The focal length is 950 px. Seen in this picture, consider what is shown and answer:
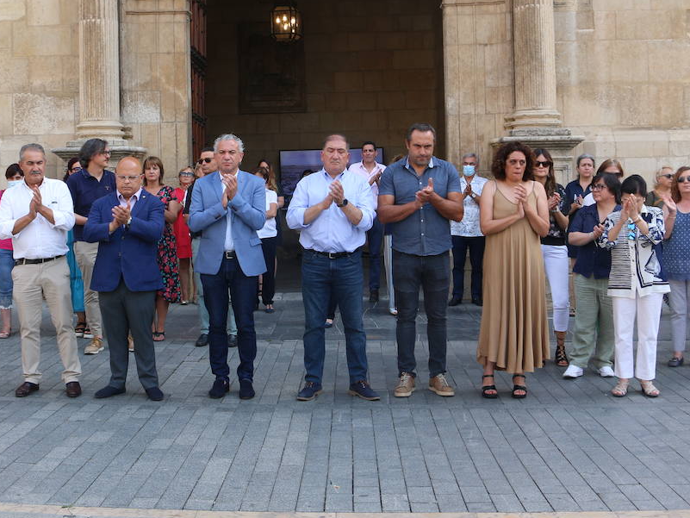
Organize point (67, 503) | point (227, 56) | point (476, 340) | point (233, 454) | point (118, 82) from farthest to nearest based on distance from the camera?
point (227, 56)
point (118, 82)
point (476, 340)
point (233, 454)
point (67, 503)

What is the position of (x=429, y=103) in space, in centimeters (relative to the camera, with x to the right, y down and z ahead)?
(169, -313, 1925)

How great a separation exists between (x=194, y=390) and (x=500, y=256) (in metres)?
2.49

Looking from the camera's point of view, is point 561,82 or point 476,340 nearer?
point 476,340

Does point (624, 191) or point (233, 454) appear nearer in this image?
point (233, 454)

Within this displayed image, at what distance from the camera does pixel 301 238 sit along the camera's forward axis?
6.97 meters

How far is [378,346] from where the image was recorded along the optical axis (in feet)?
29.9

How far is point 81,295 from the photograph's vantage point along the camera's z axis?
9395 millimetres

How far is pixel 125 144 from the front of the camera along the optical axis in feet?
38.9

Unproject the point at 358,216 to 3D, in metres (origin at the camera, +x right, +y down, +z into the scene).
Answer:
(0.10, -0.31, 6.88)

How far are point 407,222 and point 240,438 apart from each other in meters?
2.12

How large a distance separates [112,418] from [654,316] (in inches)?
158

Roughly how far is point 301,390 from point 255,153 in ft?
42.9

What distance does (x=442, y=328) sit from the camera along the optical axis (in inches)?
281

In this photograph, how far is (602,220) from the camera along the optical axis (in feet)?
25.3

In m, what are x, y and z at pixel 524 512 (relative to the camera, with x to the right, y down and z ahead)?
(0.82, 1.17, 4.58)

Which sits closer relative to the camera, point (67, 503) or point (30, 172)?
point (67, 503)

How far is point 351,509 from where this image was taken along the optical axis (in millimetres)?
4618

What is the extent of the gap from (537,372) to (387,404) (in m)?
1.78

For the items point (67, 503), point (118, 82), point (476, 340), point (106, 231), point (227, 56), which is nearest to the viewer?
point (67, 503)

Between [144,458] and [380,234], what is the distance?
6479mm

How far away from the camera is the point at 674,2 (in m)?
12.3

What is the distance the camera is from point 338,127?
63.6ft
